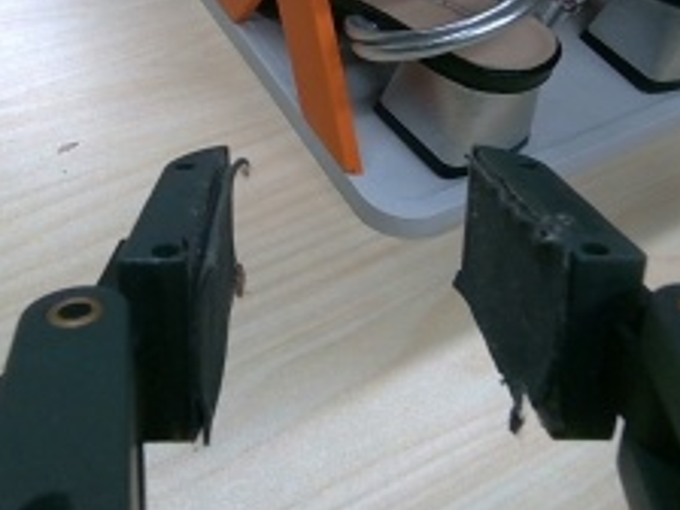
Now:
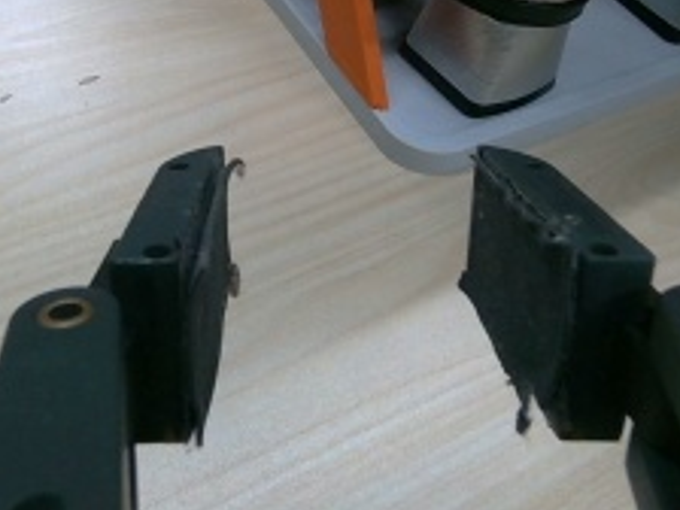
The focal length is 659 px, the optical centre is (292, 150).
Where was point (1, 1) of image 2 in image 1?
out of view
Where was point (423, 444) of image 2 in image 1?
out of view
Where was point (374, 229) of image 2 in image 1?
[348, 298]
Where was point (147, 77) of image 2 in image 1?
[125, 142]
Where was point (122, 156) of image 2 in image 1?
[100, 226]
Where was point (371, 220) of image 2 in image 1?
[345, 288]
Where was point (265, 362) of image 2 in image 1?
[237, 444]
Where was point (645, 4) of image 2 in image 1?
[619, 54]
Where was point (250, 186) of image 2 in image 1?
hidden
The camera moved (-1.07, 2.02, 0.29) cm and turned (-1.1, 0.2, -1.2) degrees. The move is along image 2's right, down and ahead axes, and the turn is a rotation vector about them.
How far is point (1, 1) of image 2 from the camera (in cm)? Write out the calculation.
In image 1: out of view, so can't triangulate
Estimated depth ≈ 30.2 cm
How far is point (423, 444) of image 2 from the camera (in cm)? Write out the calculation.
In image 1: out of view, so can't triangulate
Estimated depth ≈ 17.8 cm
